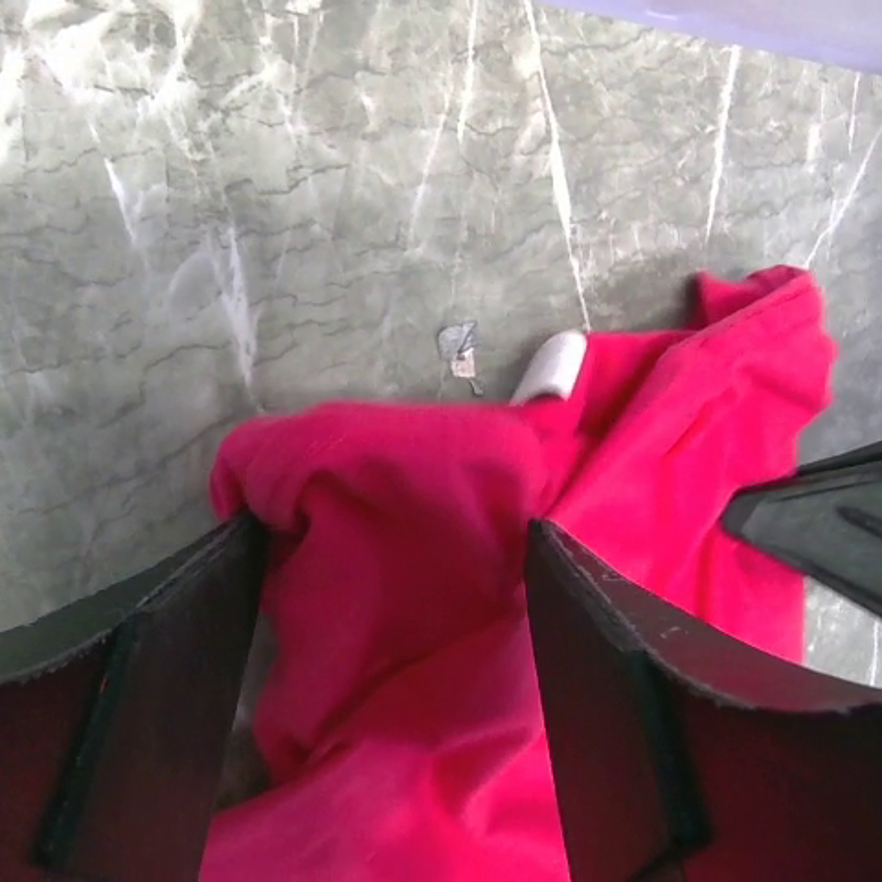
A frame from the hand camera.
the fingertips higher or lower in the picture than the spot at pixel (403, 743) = higher
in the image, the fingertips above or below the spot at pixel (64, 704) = above
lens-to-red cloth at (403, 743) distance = 15 cm
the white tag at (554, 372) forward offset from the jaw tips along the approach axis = 5 cm
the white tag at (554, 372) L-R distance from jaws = right: 4 cm
